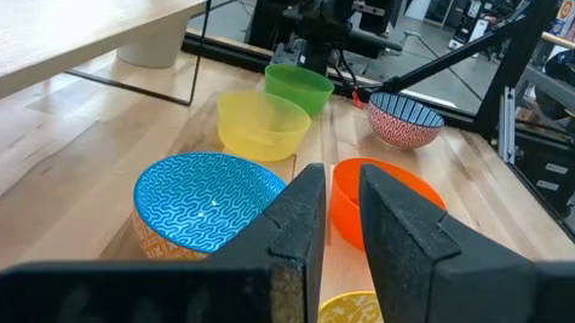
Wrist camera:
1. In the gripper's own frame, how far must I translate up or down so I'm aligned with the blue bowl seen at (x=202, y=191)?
10.3cm down.
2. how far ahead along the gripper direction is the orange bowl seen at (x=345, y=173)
About 29.1cm.
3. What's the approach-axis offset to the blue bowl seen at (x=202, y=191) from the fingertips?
About 16.1cm.
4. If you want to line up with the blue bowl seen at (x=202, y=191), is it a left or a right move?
Left.
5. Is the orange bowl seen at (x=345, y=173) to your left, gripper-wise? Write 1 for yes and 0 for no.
0
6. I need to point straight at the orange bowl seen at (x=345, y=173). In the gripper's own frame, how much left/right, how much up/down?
3.1cm to the right, 15.9cm down.
